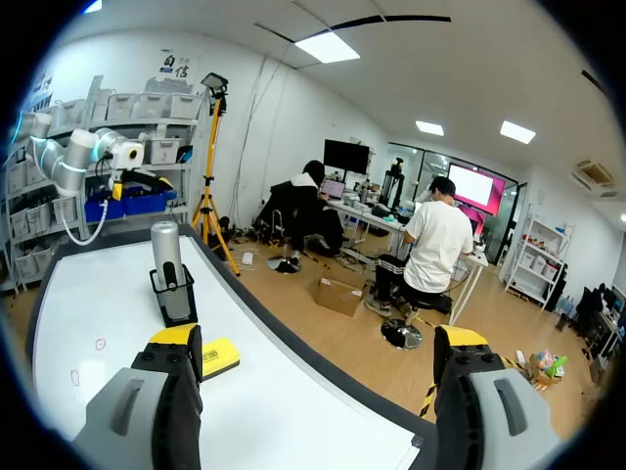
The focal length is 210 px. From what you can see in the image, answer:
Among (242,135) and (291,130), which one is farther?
(291,130)

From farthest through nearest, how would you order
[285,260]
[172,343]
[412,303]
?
[285,260] > [412,303] > [172,343]

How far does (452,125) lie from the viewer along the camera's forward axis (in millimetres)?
3064

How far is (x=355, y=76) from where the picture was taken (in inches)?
98.85

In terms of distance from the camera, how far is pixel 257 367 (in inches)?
11.10

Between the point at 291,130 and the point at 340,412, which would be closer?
the point at 340,412

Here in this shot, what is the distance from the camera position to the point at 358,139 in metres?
4.264

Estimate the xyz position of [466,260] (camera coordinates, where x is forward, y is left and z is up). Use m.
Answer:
(1.280, -1.132, -0.163)

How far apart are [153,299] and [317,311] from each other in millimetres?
1420

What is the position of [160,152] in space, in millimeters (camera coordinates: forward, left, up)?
(1244, 1321, 733)

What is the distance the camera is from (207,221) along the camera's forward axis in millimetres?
1808

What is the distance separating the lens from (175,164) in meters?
1.410

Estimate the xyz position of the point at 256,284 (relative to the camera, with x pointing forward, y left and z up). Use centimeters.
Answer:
(181.2, 56.4, -41.2)

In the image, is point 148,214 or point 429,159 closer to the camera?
point 148,214

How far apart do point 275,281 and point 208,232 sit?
0.870 metres

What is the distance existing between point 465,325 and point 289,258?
210.8 centimetres

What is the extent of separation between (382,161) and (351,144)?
11.887ft

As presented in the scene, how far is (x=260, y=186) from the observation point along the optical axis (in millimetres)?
2883

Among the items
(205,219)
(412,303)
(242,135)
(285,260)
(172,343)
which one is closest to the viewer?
(172,343)

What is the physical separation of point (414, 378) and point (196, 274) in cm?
141.1

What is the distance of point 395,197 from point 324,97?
8.222ft

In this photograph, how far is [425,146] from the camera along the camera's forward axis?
15.512 ft

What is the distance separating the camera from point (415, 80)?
6.860ft
